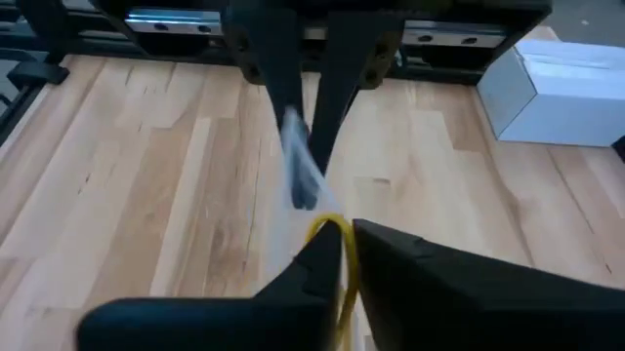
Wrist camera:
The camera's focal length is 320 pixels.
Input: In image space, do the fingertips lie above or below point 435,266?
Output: Above
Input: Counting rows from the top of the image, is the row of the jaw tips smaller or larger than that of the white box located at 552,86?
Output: Larger
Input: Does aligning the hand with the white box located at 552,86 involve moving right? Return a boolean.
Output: True
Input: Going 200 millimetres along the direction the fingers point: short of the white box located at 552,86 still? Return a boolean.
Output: True
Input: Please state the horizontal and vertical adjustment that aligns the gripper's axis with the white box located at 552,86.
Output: Right: 250 millimetres and up: 29 millimetres
